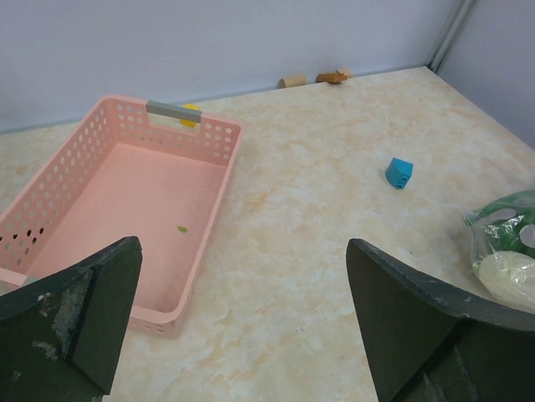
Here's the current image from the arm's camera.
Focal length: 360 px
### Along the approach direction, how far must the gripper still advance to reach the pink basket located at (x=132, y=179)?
28.0 cm.

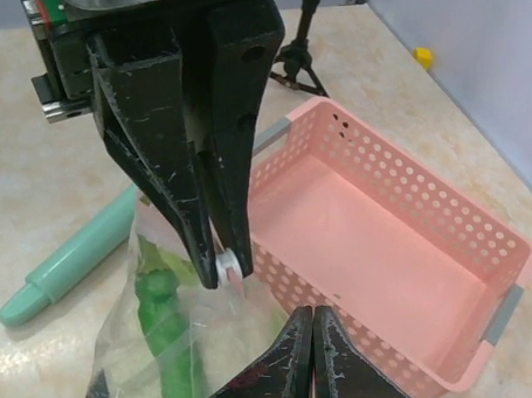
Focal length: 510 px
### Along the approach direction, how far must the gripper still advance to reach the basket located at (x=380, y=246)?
29.1 cm.

